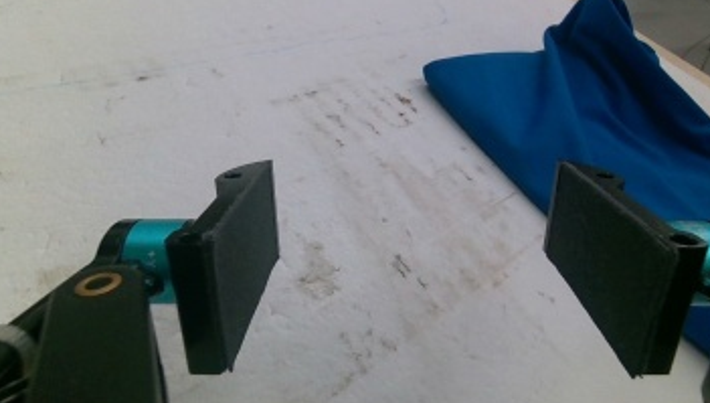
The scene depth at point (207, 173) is 16.6 cm.
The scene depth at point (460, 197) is 19.2 cm.
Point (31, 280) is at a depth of 12.4 cm.
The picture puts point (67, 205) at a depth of 14.2 cm.
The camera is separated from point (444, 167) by 20.4 cm.
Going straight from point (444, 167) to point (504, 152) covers 3.4 cm.
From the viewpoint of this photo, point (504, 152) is 21.3 cm away.
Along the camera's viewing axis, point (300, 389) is 12.2 cm out.
